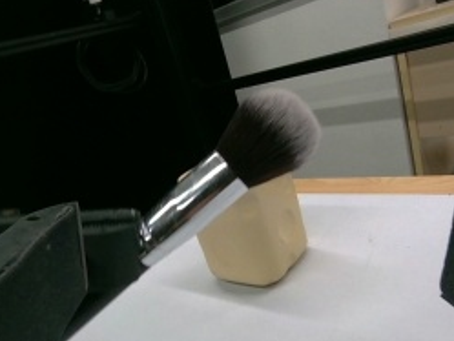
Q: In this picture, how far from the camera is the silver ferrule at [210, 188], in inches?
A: Roughly 5.9 in.
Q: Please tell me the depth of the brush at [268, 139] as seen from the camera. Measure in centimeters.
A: Depth: 14.2 cm.
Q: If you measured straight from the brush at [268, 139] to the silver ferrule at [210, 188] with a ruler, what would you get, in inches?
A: roughly 1.1 in
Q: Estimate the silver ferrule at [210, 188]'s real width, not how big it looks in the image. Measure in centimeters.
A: My estimate is 1.8 cm.
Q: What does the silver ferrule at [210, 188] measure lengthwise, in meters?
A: Roughly 0.045 m.
